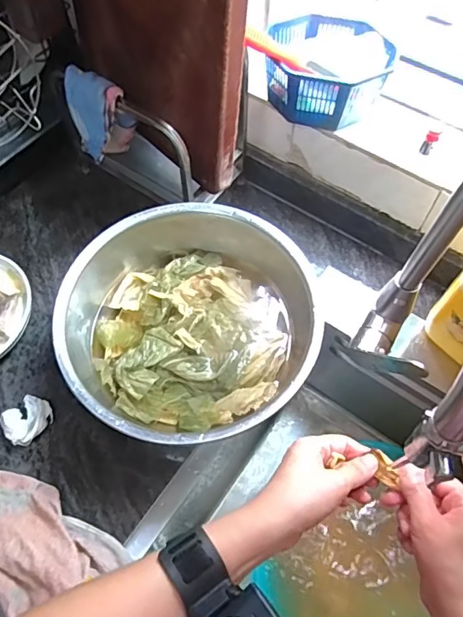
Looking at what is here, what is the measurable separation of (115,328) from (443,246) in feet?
1.193

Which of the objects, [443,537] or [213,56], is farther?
[213,56]

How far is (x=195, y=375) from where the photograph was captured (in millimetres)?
539

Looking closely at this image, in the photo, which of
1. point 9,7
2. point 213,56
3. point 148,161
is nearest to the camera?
point 213,56

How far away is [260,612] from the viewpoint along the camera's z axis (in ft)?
1.018

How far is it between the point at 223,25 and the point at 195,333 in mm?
317

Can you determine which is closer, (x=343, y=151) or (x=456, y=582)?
(x=456, y=582)

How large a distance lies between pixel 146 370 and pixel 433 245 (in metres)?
0.328

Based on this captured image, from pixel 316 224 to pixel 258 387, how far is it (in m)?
0.276

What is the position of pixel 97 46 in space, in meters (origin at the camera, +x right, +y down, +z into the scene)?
(-0.179, -0.351, 0.639)

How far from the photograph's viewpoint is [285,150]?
0.654 m

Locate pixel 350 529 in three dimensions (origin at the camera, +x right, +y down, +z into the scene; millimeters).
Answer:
(151, 280, 607)

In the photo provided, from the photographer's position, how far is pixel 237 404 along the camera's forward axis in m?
0.528

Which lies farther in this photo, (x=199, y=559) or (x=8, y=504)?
(x=8, y=504)

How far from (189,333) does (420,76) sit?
0.407m

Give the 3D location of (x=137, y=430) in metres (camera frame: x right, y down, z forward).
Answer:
(-0.087, 0.114, 0.446)

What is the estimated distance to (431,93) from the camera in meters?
0.573

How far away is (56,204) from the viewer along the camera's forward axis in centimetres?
71.0

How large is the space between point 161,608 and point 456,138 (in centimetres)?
53.5

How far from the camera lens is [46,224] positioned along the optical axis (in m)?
0.692

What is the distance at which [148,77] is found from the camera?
585mm

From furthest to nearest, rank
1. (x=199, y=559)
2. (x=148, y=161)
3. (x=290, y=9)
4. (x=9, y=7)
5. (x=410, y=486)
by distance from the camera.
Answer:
(x=148, y=161) → (x=290, y=9) → (x=9, y=7) → (x=410, y=486) → (x=199, y=559)

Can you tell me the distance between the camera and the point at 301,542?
599mm
